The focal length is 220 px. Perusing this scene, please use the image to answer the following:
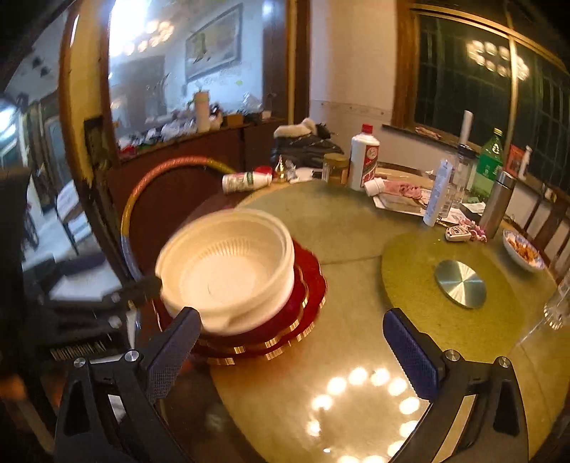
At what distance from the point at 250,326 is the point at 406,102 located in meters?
1.875

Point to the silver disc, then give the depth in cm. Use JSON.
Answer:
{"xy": [460, 283], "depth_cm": 30.7}

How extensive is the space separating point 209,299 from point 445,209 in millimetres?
578

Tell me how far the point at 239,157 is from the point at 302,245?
118.4cm

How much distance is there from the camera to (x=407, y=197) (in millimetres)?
536

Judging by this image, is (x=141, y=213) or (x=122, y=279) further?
(x=122, y=279)

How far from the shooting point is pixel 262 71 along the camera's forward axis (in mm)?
1357

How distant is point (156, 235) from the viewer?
3.550ft

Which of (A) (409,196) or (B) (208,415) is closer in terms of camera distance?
(B) (208,415)

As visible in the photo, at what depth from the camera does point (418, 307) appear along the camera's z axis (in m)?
0.283

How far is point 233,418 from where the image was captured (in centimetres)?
18.3

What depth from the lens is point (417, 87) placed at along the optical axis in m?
1.198

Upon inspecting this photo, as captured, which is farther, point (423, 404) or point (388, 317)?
point (423, 404)

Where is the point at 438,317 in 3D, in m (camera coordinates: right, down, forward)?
(0.223, 0.109, 0.263)

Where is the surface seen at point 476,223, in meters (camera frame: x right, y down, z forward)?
(0.543, -0.065, 0.468)

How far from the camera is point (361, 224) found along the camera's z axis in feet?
1.598

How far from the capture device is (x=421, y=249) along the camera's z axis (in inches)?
15.27

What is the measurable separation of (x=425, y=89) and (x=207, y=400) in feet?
6.858
